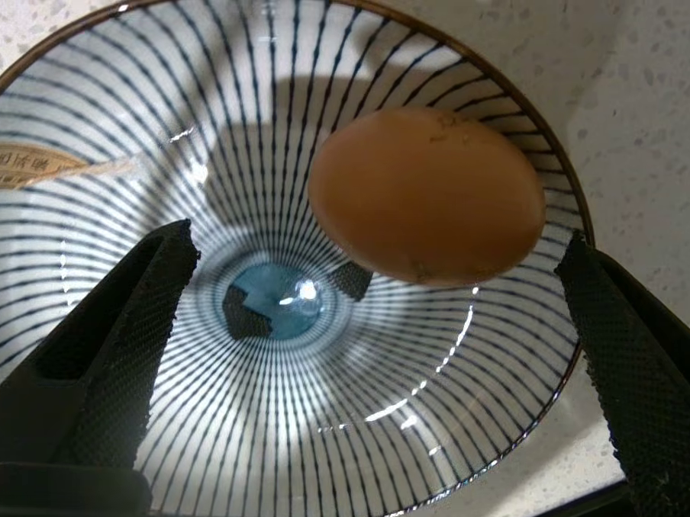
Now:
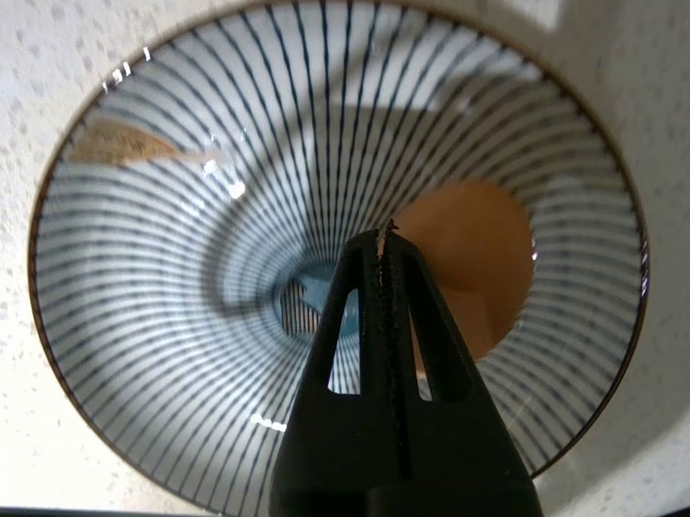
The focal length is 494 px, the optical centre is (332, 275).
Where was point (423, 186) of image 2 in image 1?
hidden
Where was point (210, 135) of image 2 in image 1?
[119, 144]
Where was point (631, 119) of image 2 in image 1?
[601, 66]
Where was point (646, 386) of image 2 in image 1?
hidden
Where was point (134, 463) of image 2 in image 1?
hidden
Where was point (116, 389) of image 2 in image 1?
hidden
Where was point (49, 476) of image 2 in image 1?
hidden
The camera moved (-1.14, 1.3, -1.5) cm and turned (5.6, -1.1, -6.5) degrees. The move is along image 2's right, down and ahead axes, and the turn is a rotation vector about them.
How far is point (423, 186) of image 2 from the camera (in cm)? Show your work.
Match in image 1: hidden, so can't triangulate
Estimated depth: about 15.3 cm
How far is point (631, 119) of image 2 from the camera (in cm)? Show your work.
Match in image 1: (601, 66)
Lens distortion: small
Without the rotation = (601, 66) rotated by (-5.6, 1.1, 6.5) degrees = (623, 150)
Parallax in y = 150 - 119 = 31 px
Pixels from centre = 150 - 275 = -125 px
Depth = (focal length * move down - pixels from centre * move ahead) / parallax = (494 * 1.3 - (-125) * (-1.5)) / 31 = (642.2 - 187.5) / 31 = 454.7 / 31 = 14.7 cm
